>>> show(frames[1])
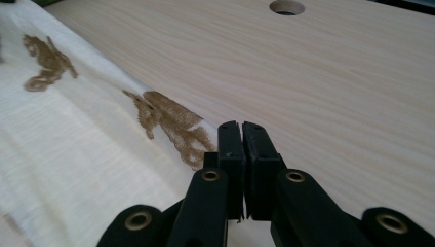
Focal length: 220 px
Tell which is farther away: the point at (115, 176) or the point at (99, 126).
The point at (99, 126), by depth.
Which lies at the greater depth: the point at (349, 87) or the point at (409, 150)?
I think the point at (349, 87).
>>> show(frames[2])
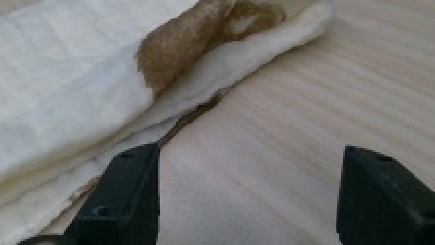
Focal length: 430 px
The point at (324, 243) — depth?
It's about 12.2 centimeters away.
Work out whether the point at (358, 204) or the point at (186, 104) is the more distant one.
The point at (186, 104) is further away.
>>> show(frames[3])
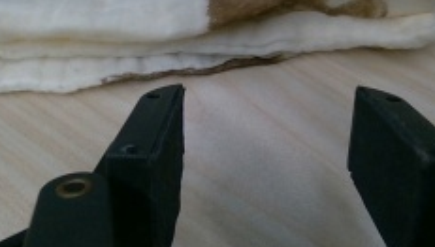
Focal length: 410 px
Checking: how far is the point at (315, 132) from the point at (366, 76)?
Close to 2.9 centimeters.
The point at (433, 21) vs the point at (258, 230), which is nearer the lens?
The point at (258, 230), I think.
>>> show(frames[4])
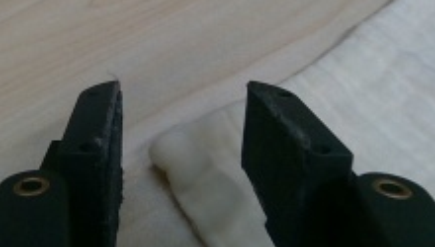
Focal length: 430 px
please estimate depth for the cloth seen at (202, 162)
Close to 12.6 centimeters.
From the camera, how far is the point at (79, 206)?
Its depth is about 7.2 centimeters.
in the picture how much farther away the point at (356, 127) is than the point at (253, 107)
4.0 centimeters behind.
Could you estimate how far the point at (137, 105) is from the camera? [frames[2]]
Close to 13.3 centimeters.
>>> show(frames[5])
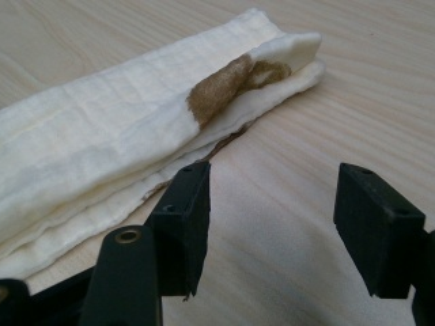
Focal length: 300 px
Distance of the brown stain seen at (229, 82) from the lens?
Depth: 13.7 centimeters.
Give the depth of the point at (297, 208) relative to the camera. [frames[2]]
12.8 centimeters from the camera.
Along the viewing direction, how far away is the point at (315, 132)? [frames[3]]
12.9 centimeters.
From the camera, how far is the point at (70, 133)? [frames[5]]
15.0 centimeters, roughly.
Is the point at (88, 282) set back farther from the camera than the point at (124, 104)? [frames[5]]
no
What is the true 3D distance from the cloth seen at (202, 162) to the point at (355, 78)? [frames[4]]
They're about 5.8 centimeters apart.
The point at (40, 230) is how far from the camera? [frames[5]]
13.3 centimeters, roughly.
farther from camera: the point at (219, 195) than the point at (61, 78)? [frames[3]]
no
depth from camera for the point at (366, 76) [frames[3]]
The point at (366, 76) sits about 13.7 centimeters away.
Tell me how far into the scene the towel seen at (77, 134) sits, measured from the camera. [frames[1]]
The towel seen at (77, 134) sits about 18.7 centimeters away.
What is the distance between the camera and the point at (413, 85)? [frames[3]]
Somewhere near 13.5 centimeters.
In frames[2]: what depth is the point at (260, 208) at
It's about 12.8 centimeters away.
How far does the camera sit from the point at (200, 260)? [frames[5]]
Maybe 8.1 centimeters.
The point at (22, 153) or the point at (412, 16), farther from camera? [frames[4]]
the point at (412, 16)
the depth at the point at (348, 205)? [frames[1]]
It's 14.6 centimeters away.
